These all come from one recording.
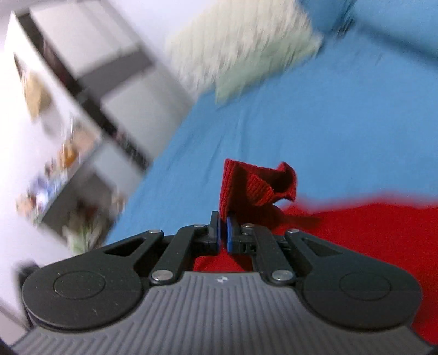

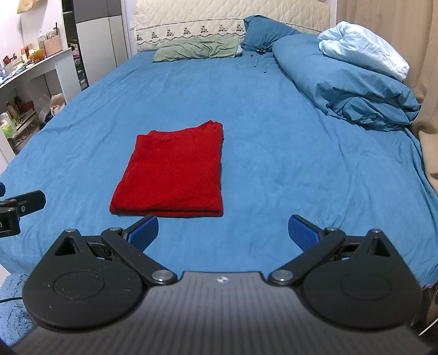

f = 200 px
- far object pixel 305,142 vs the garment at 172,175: pixel 305,142
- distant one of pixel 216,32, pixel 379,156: pixel 216,32
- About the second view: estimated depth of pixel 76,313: 3.5 cm
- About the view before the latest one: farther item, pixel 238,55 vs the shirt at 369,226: pixel 238,55
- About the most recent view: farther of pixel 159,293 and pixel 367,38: pixel 367,38
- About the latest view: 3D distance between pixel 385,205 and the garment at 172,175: 52.7 cm
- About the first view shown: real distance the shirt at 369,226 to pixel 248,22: 135.2 cm
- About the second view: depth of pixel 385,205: 37.8 cm
